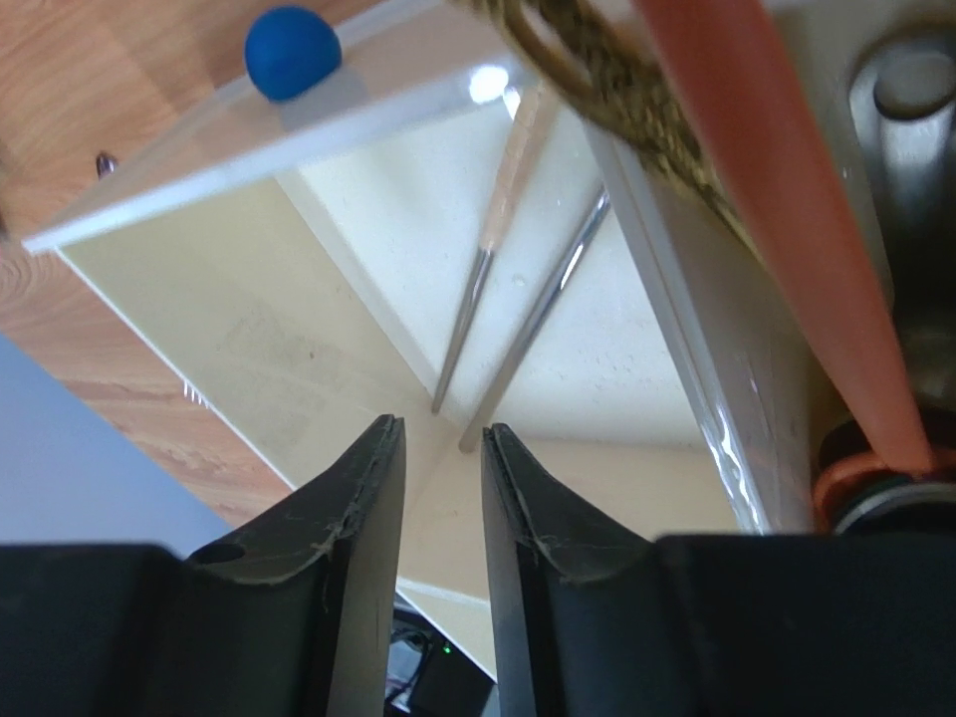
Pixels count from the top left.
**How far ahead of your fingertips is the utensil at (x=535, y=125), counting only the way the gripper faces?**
5.9 cm

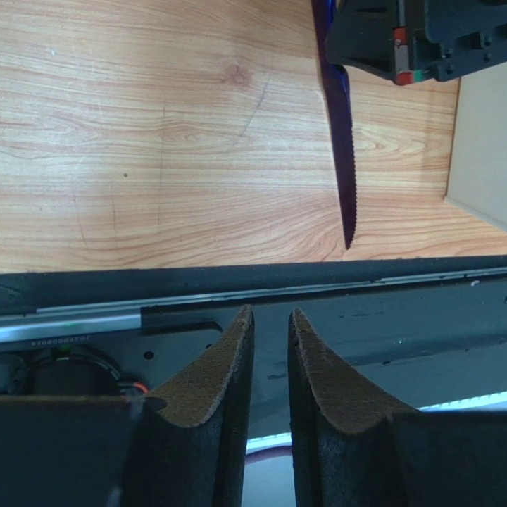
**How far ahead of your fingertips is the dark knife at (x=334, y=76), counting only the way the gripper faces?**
17.4 cm

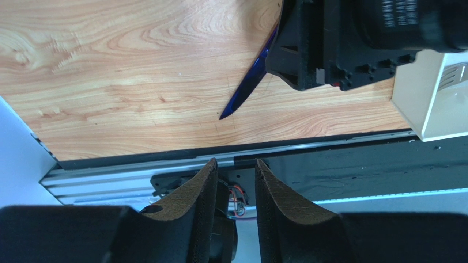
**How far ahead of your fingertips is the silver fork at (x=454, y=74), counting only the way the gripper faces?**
14.4 cm

